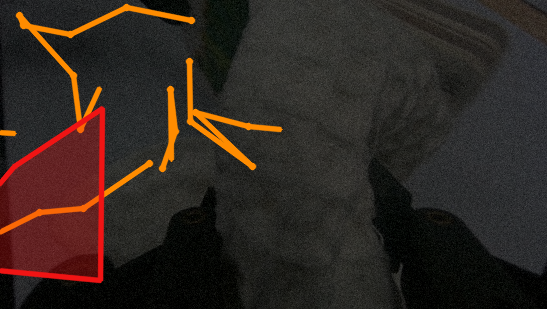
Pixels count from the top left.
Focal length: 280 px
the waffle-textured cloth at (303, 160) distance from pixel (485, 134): 245mm
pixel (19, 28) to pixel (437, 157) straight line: 419mm
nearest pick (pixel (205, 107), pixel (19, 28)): pixel (205, 107)
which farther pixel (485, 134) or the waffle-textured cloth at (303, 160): pixel (485, 134)
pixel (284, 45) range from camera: 65mm
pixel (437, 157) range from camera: 221mm
